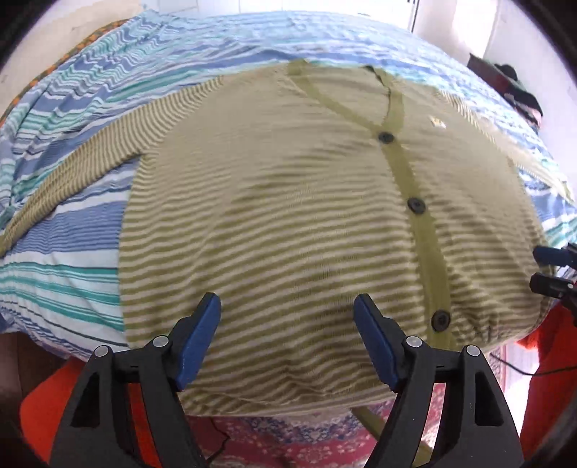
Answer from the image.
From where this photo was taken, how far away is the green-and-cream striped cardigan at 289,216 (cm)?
About 14.4 cm
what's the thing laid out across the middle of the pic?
a striped buttoned cardigan
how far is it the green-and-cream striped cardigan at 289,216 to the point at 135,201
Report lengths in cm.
About 13.2 cm
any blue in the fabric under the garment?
yes, blue stripes
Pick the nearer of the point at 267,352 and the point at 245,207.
The point at 267,352
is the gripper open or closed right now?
The gripper is open, with its two black fingers spread apart.
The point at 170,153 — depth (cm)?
About 18.9 cm
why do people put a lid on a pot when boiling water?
The lid traps heat, so the water boils faster and uses less energy.
